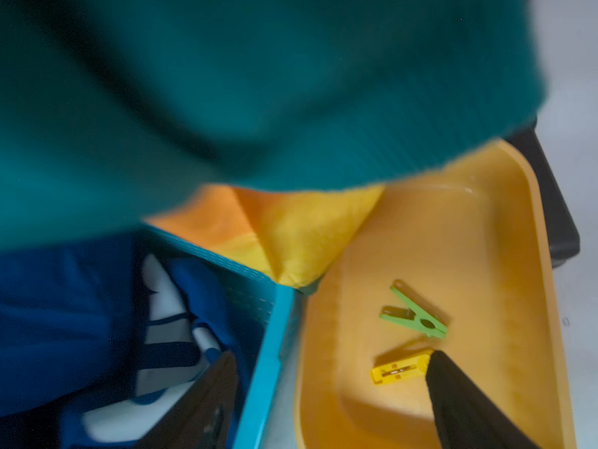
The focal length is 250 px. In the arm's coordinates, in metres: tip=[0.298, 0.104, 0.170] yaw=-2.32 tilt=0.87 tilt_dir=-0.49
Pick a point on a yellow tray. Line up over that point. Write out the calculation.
Yellow tray: pixel (491, 237)
Going straight down, the gripper lands at: (382, 343)
Error right in the image ≈ 0.104 m
Error up in the image ≈ 0.085 m
Image right, in the arm's axes = (cos(yaw), sin(yaw)) = (cos(-2.32), sin(-2.32)) = (-0.681, -0.732)
Image up, in the arm's axes = (-sin(yaw), cos(yaw)) = (0.732, -0.681)
Move = error right · image right + error up · image up = 0.104 · (-0.681, -0.732) + 0.085 · (0.732, -0.681) = (-0.009, -0.134) m
Target = tip + move = (0.298, 0.104) + (-0.009, -0.134) = (0.289, -0.030) m
Length of the move = √((-0.009)² + (-0.134)²) = 0.134 m
Lined up before moving (within 0.02 m)? 0.134 ≥ 0.02, so no
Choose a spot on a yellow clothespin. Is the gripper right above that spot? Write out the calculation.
Yellow clothespin: pixel (398, 371)
Going straight down, the gripper lands at: (382, 343)
Error right in the image ≈ 0.014 m
Error up in the image ≈ -0.020 m
Image right, in the arm's axes = (cos(yaw), sin(yaw)) = (cos(-2.32), sin(-2.32)) = (-0.681, -0.732)
Image up, in the arm's axes = (-sin(yaw), cos(yaw)) = (0.732, -0.681)
Move = error right · image right + error up · image up = 0.014 · (-0.681, -0.732) + (-0.020) · (0.732, -0.681) = (-0.024, 0.003) m
Target = tip + move = (0.298, 0.104) + (-0.024, 0.003) = (0.274, 0.107) m
Length of the move = √((-0.024)² + 0.003²) = 0.024 m
Lined up (within 0.02 m)? 0.024 ≥ 0.02, so no
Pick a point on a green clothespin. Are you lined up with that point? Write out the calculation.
Green clothespin: pixel (414, 314)
Going straight down, the gripper lands at: (382, 343)
Error right in the image ≈ 0.031 m
Error up in the image ≈ 0.024 m
Image right, in the arm's axes = (cos(yaw), sin(yaw)) = (cos(-2.32), sin(-2.32)) = (-0.681, -0.732)
Image up, in the arm's axes = (-sin(yaw), cos(yaw)) = (0.732, -0.681)
Move = error right · image right + error up · image up = 0.031 · (-0.681, -0.732) + 0.024 · (0.732, -0.681) = (-0.004, -0.039) m
Target = tip + move = (0.298, 0.104) + (-0.004, -0.039) = (0.294, 0.065) m
Length of the move = √((-0.004)² + (-0.039)²) = 0.039 m
Lined up (within 0.02 m)? 0.039 ≥ 0.02, so no
